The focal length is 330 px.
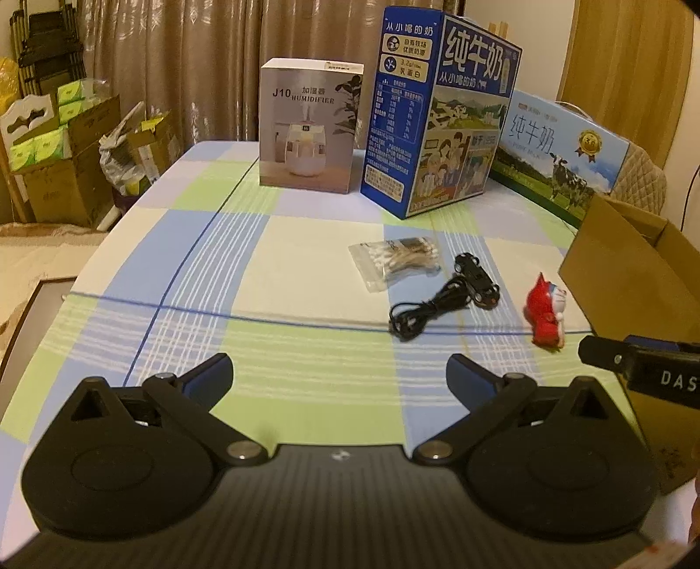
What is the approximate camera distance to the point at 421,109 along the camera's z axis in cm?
33.7

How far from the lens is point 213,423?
0.068 metres

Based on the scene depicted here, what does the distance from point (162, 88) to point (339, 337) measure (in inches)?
61.65

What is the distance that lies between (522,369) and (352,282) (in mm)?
190

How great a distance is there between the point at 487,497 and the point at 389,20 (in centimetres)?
44.2

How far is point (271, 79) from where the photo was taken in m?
0.362

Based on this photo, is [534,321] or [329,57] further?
[329,57]

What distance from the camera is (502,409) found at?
0.073 metres

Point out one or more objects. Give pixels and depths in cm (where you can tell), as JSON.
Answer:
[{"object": "tall blue milk box", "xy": [442, 118], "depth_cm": 35.7}, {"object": "long pale-blue milk box", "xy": [565, 153], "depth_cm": 46.5}, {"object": "coiled black cable", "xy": [427, 309]}, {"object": "tabletop", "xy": [306, 272], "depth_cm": 33.5}, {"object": "white humidifier box", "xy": [309, 127], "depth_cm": 40.5}, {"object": "glossy black toy car", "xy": [477, 281], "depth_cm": 32.4}]

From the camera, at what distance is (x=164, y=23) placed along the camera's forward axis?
987mm

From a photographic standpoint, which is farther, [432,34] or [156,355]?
[432,34]

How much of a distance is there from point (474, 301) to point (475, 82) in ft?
0.941

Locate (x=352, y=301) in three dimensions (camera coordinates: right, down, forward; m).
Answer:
(0.011, 0.024, 0.311)

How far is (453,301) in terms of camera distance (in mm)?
306

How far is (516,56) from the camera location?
14.45 inches

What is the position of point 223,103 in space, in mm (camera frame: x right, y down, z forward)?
(-552, -816, 1314)

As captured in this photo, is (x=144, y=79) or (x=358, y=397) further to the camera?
(x=144, y=79)

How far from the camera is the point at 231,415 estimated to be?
0.210m
